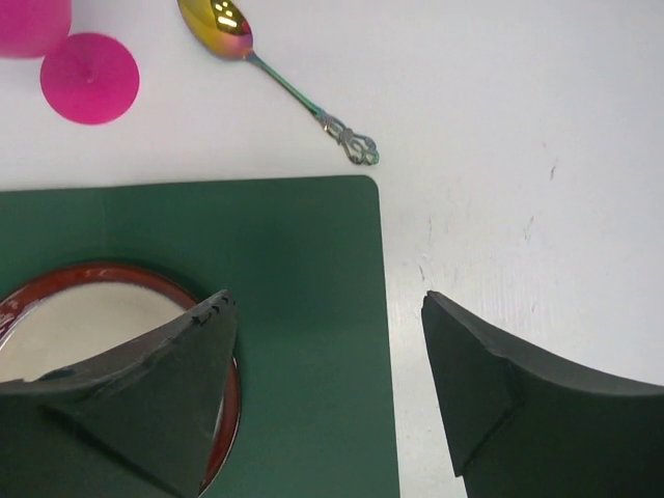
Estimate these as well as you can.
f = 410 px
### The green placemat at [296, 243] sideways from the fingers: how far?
It's 3.0 cm to the left.

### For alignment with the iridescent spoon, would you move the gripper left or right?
Left, judging by the image.

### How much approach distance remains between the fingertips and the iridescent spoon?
25.4 cm along the approach axis.

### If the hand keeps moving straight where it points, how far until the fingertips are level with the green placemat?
Approx. 13.5 cm.

